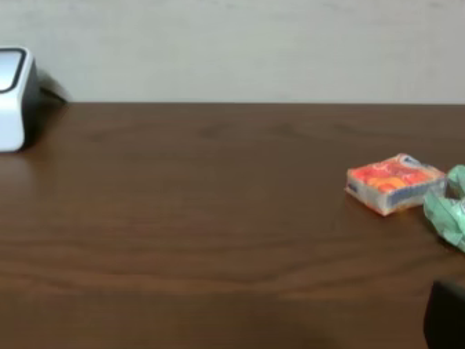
Straight-line range from the fingertips to the snack bag at (388, 184): 34.6 cm.
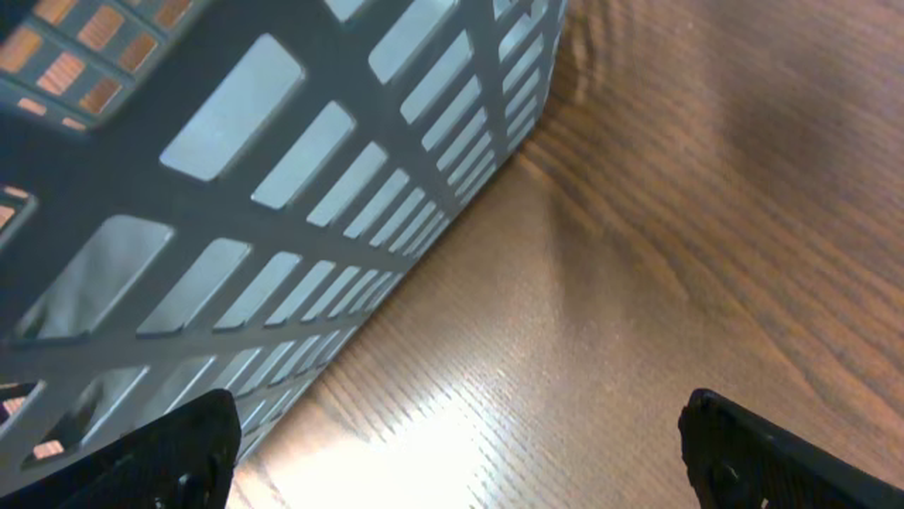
Straight-line range from the fingertips to the grey basket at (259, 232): 7.2 cm.
